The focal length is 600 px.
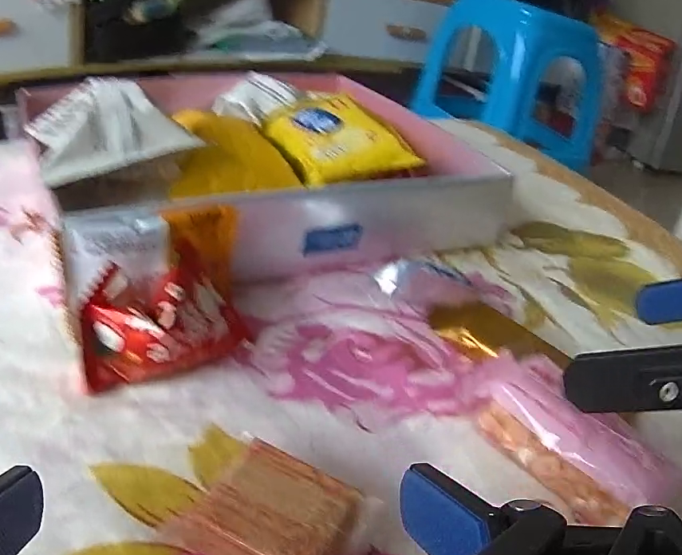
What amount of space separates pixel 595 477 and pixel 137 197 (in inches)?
8.79

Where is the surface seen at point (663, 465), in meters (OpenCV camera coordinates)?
(0.116, 0.061, 0.180)

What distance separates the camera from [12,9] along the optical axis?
34.30 inches

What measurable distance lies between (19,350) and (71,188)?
0.242 ft

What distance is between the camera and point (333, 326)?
26.1 cm

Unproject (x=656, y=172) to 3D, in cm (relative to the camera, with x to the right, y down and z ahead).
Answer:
(123.6, -41.6, 205.8)

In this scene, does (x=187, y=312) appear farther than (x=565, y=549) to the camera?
Yes

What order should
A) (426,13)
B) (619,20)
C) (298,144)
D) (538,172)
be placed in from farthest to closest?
(619,20), (426,13), (538,172), (298,144)

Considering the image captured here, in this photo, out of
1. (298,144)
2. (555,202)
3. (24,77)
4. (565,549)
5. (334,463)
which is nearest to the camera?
(565,549)

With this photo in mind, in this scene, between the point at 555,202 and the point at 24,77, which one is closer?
the point at 555,202

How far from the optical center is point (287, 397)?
220mm

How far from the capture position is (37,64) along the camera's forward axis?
960 millimetres

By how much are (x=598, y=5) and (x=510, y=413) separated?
1.990 m

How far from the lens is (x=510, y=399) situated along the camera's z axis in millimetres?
203

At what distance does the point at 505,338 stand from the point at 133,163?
0.596 ft

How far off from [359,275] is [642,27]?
206.8cm

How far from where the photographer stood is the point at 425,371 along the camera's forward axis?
24.4 cm

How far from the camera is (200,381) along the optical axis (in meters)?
0.217

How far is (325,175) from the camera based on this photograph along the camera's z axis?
303 mm

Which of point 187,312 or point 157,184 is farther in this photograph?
point 157,184

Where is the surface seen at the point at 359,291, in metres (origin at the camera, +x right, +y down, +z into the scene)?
(0.009, 0.006, 0.284)

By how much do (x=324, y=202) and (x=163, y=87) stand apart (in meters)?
0.195

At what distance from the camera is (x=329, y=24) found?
126.2 centimetres
